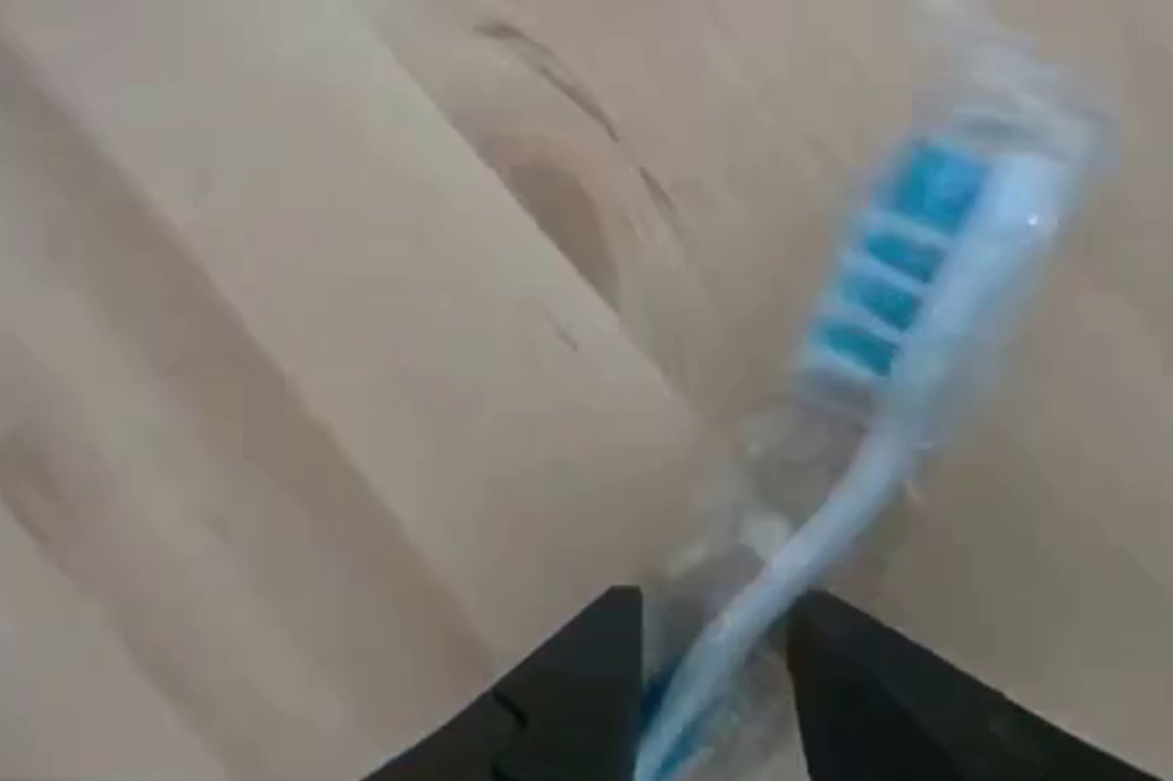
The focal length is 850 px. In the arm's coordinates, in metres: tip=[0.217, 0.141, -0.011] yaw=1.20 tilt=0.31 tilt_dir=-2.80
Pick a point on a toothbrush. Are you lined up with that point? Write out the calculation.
Toothbrush: at (884, 455)
Going straight down, the gripper lands at: (741, 618)
Offset right in the picture ~ 0.017 m
Offset up in the picture ~ 0.022 m
Picture right, in the arm's axes = (cos(yaw), sin(yaw)) = (cos(1.20), sin(1.20)) = (0.362, 0.932)
Picture up, in the arm's axes = (-sin(yaw), cos(yaw)) = (-0.932, 0.362)
Move = offset right * picture right + offset up * picture up = 0.017 * (0.362, 0.932) + 0.022 * (-0.932, 0.362) = (-0.014, 0.024) m
New position = tip + move = (0.217, 0.141) + (-0.014, 0.024) = (0.203, 0.165) m
Length of the move = sqrt((-0.014)**2 + 0.024**2) = 0.028 m
Lined up (within 0.02 m)? 0.028 >= 0.02, so no
